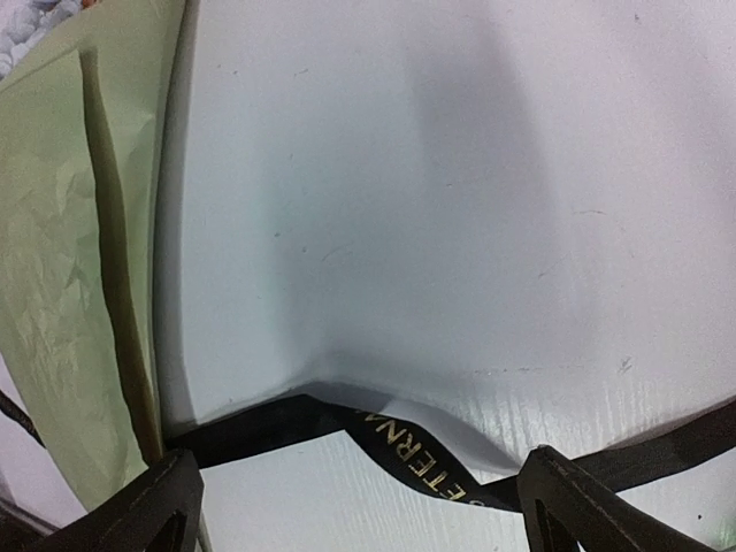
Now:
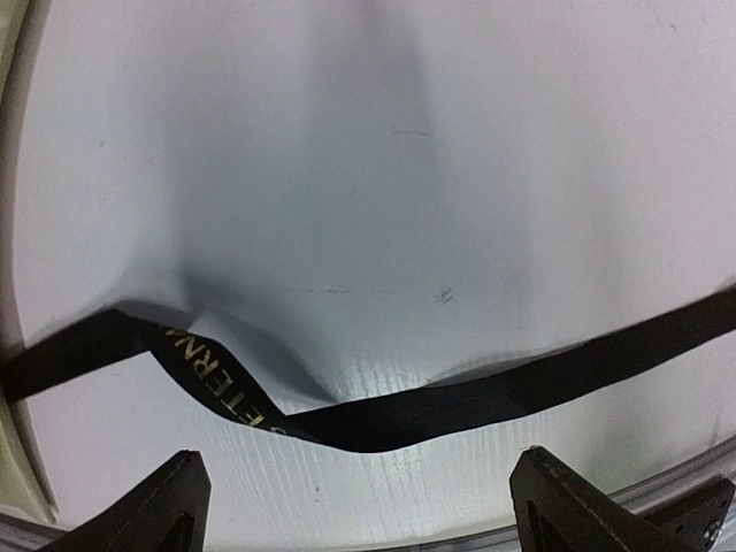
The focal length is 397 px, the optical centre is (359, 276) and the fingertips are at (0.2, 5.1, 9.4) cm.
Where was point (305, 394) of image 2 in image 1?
[495, 464]
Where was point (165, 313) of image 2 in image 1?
[354, 397]
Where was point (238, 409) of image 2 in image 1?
[440, 487]
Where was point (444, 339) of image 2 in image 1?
[624, 405]
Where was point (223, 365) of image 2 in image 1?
[426, 447]
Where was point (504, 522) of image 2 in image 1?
out of view
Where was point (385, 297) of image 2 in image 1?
[573, 370]
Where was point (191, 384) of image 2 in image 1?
[392, 466]
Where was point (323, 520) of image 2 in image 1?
out of view
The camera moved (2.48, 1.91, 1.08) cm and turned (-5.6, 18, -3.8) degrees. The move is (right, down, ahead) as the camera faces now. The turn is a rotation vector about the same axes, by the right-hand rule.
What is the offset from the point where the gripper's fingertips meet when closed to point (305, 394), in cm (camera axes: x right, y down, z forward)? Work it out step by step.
In image 1: (495, 464)
Lens distortion: too large to triangulate
Depth by eye ≈ 15.8 cm
Right of the camera = (x − centre x) × depth ÷ focal length = (305 − 359) × 15.8 ÷ 397 = -2.1 cm
Down from the camera = (y − centre y) × depth ÷ focal length = (394 − 276) × 15.8 ÷ 397 = 4.7 cm
From the fingertips = (right, down, depth) − fingertips = (-2.1, 4.7, 15.8) − (0.2, 5.1, 9.4) = (-2.3, -0.4, 6.4) cm
Would the fingertips close on that exact spot? no
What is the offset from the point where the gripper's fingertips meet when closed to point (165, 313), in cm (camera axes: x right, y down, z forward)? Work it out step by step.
In image 1: (354, 397)
Lens distortion: too large to triangulate
Depth by eye ≈ 15.4 cm
Right of the camera ≈ -8.2 cm
Down from the camera ≈ 1.5 cm
From the fingertips = (right, down, depth) − fingertips = (-8.2, 1.5, 15.4) − (0.2, 5.1, 9.4) = (-8.4, -3.6, 6.0) cm
Would the fingertips close on that exact spot? no
